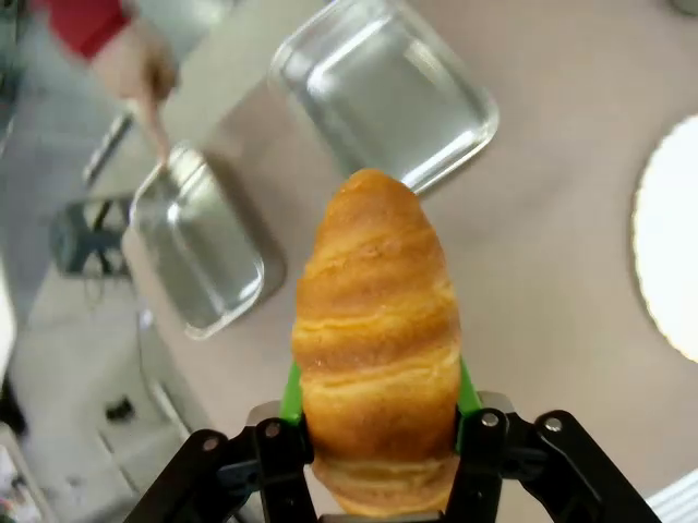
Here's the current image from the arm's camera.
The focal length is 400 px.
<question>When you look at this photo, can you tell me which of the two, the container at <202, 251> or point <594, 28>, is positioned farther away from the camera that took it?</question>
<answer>the container at <202, 251></answer>
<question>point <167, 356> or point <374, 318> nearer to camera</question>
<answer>point <374, 318></answer>
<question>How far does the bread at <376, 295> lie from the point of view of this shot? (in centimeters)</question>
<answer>~10.9 cm</answer>
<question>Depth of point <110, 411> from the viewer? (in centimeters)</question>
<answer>~198.9 cm</answer>
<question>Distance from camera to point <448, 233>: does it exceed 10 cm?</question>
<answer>yes</answer>
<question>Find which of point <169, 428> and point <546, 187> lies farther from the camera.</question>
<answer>point <169, 428></answer>
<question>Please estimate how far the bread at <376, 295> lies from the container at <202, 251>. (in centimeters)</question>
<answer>~37.3 cm</answer>
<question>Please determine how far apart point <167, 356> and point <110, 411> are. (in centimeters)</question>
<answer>~78.6 cm</answer>
